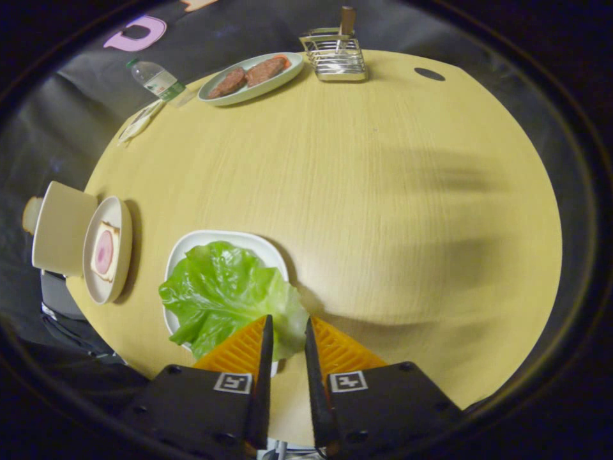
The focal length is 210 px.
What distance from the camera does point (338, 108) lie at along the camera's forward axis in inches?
8.98

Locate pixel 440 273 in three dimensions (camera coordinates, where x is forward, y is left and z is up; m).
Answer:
(0.149, -0.116, -0.041)

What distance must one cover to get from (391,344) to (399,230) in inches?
4.39

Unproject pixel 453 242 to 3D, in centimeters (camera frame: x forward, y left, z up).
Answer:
(15.4, -13.2, -1.1)

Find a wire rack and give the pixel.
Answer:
[334,57]

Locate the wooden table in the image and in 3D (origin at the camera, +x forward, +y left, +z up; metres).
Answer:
(389, 191), at (0.181, -0.077, 0.041)

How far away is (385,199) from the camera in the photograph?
0.588ft

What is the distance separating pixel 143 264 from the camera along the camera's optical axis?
22.2 cm

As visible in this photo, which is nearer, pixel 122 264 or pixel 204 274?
pixel 204 274

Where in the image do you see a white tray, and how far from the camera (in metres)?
(196, 241), 0.193 metres

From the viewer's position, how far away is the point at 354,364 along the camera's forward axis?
0.08 metres

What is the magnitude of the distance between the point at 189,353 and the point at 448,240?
30.0 centimetres

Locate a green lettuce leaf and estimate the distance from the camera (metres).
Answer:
(222, 294), 0.160 metres

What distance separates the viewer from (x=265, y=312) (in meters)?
0.15

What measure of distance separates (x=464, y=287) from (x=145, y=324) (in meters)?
0.38

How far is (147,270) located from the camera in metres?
0.22

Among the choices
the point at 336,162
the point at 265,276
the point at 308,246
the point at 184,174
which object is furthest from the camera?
the point at 184,174

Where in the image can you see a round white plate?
(98,287)

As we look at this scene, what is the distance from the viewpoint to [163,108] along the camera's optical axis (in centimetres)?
37.0

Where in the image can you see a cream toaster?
(64, 227)

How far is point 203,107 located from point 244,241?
34.4 cm

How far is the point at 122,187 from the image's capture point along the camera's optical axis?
11.73 inches

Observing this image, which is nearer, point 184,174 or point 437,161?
point 437,161
